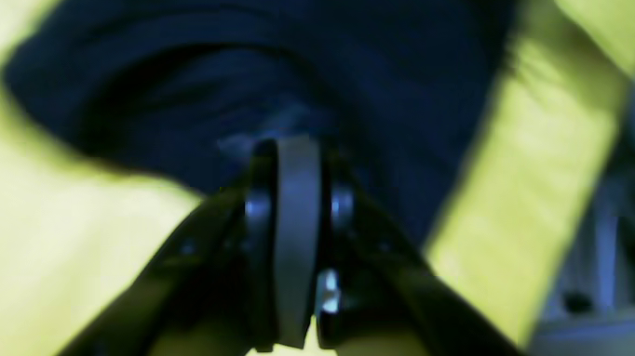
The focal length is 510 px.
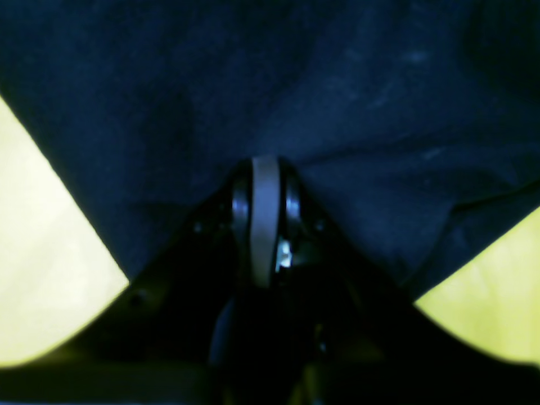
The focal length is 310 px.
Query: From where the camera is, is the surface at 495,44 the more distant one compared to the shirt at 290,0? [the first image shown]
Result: yes
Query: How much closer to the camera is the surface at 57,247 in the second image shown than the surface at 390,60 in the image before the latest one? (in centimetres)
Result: 19.9 centimeters
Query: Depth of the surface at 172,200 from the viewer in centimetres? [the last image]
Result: around 11.5 centimeters
